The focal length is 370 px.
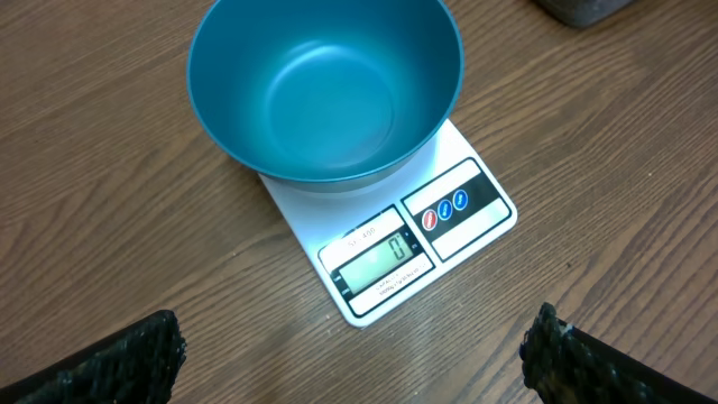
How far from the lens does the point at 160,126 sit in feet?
1.056

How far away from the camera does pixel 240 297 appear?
271 mm

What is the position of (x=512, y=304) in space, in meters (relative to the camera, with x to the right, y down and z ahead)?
(0.111, 0.075, 0.267)

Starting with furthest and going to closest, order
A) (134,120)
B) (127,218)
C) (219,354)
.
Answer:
1. (134,120)
2. (127,218)
3. (219,354)

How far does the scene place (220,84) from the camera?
0.798ft

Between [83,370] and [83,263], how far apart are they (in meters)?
0.276

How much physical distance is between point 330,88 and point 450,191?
123 millimetres

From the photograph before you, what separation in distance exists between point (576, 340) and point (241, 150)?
0.208 meters

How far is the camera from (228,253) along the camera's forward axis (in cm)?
28.3

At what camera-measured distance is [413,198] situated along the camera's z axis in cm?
27.4

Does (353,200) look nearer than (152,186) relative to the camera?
Yes

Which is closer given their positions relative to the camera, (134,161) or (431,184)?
(431,184)

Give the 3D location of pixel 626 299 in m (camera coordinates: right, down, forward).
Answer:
(0.197, 0.071, 0.267)

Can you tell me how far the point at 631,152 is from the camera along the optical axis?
0.306 metres

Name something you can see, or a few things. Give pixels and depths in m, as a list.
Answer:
- display [381,260]: 0.262 m

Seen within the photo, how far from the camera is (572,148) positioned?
30.7cm

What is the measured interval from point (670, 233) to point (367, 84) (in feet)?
0.867

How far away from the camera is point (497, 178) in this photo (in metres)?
0.300
